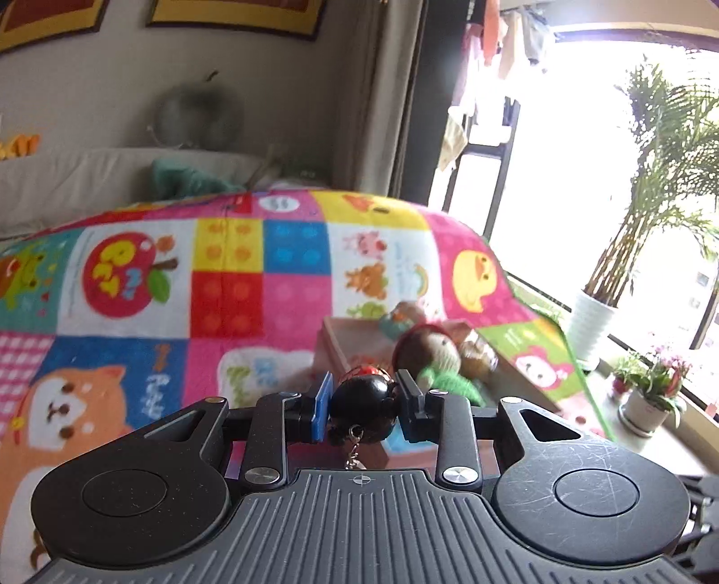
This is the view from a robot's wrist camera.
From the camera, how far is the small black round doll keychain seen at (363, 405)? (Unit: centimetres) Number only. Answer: 12.3
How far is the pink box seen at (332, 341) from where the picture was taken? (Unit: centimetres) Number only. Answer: 32.2
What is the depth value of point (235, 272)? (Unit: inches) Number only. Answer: 17.2
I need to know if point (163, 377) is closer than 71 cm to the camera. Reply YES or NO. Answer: YES.
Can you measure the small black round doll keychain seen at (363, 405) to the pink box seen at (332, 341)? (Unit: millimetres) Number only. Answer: 201
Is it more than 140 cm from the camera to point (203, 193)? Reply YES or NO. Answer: NO.
